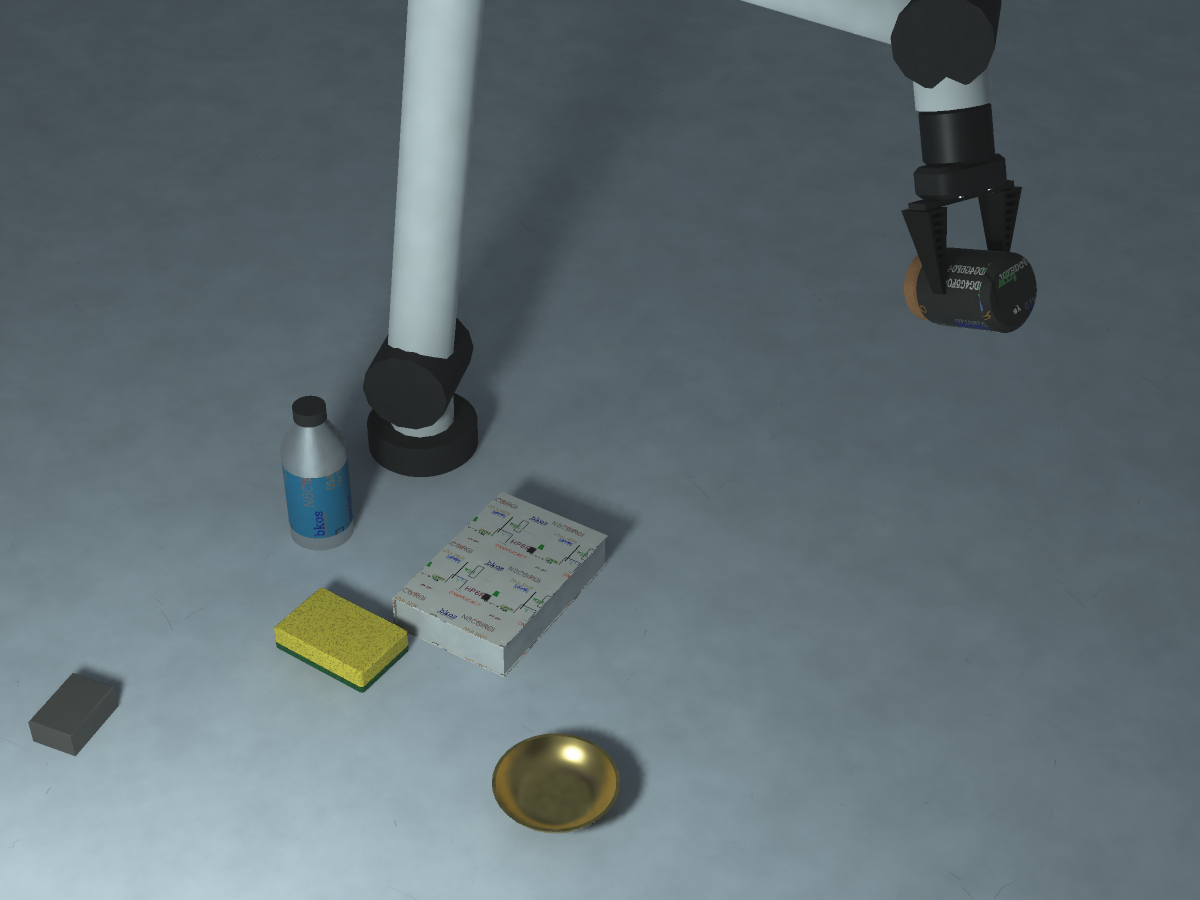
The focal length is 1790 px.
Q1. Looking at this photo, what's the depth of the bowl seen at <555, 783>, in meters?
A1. around 1.44 metres

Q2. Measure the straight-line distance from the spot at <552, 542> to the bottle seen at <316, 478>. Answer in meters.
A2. around 0.22 metres

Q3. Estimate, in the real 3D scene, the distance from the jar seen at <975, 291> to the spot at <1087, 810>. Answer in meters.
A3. around 0.43 metres

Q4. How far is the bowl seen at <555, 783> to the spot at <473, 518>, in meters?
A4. around 0.34 metres

